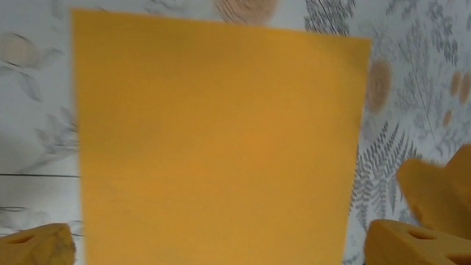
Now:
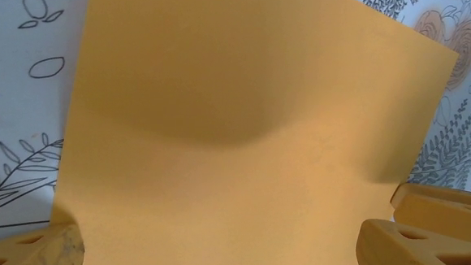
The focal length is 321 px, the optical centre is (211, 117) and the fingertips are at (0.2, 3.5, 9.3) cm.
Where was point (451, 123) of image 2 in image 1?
[378, 140]
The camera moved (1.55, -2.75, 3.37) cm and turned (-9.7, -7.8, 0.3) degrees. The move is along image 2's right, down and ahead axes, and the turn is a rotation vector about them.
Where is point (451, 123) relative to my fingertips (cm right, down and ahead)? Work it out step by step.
In image 1: (378, 140)
Lens distortion: small
Without the rotation = (378, 140) rotated by (9.7, 7.8, -0.3) degrees = (439, 84)
Shift in y = 84 - 123 = -39 px
Pixels from centre = 84 - 117 = -33 px
Depth = (focal length * move down - pixels from centre * move ahead) / shift = (321 * (-2.75) - (-33) * 3.37) / (-39) = (-882.75 - (-111.21)) / (-39) = -771.54 / (-39) = 19.8 cm
Right of the camera ~ 15.0 cm
Down from the camera ~ 0.4 cm
Offset = (right, down, depth) - fingertips = (15.0, 0.4, 19.8) - (0.2, 3.5, 9.3) = (14.8, -3.1, 10.5) cm
If I closed now, would that point be between the fingertips? no
